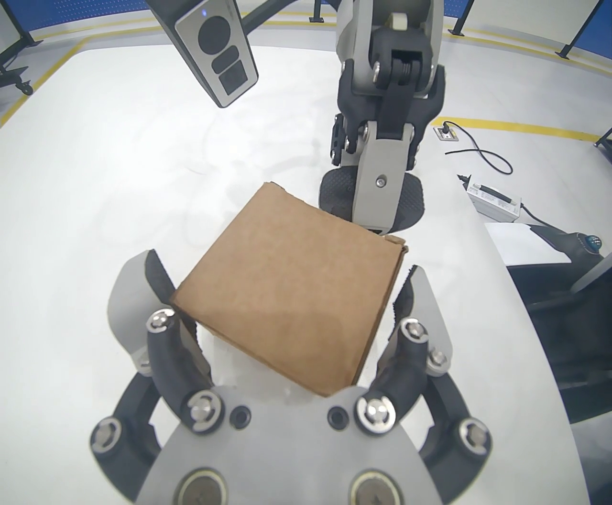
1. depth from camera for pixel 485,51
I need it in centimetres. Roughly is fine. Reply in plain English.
Looks like 202cm.
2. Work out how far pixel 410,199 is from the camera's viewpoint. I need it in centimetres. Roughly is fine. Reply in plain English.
It's 13cm away.
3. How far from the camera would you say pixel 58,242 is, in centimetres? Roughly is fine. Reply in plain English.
Its depth is about 19cm.
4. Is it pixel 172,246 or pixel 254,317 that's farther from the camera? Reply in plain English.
That's pixel 172,246.
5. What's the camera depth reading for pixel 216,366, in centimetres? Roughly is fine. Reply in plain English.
About 15cm.
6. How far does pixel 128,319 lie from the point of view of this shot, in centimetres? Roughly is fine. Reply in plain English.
Depth: 8cm.
